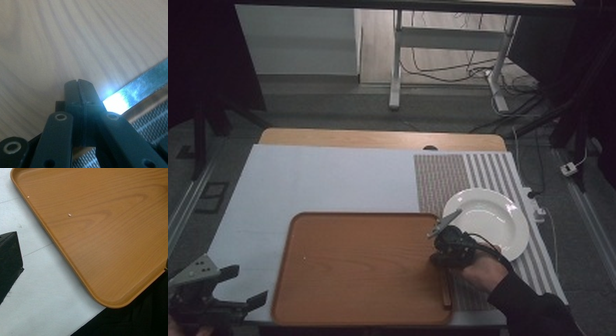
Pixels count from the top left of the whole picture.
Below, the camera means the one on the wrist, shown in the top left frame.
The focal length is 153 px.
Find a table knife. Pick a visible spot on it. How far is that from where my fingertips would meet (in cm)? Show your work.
Where the fingertips would meet: at (75, 92), depth ≈ 11.2 cm
Table knife: at (157, 77), depth ≈ 10.9 cm
Forward = object depth − fingertip depth = 10.9 − 11.2 = -0.3 cm
Right of the fingertips ≈ 5.8 cm
Down from the fingertips ≈ -1.1 cm
Total distance = √(forward² + right² + down²) = √((-0.3)² + 5.8² + (-1.1)²) = 5.9 cm
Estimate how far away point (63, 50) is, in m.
0.117
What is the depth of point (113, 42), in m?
0.115
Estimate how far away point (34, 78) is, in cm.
11.6
